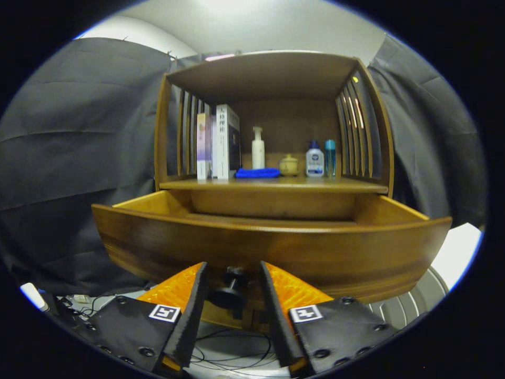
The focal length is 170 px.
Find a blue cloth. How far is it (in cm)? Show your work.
Location: (258, 172)
Edges: (235, 173), (280, 173)
Apparent span = 280 - 235 = 45 px
Physical span ≈ 13.7 cm
Depth = focal length × physical span / apparent span = 170 × 13.7 / 45 = 51.8 cm
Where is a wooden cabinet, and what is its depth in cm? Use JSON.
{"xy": [273, 131], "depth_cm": 63.3}
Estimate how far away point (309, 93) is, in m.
0.507
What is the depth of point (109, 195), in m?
0.769
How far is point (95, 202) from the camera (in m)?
0.690
